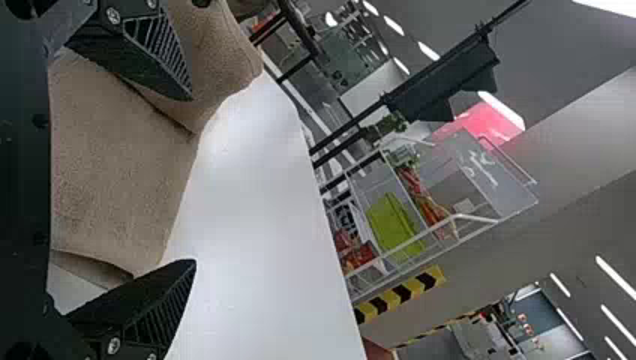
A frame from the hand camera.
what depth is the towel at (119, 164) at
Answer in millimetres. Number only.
283
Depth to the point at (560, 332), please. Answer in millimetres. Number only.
8720
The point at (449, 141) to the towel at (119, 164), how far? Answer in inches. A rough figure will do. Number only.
85
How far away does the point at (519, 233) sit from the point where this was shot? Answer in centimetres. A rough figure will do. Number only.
205
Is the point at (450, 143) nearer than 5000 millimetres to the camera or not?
Yep.
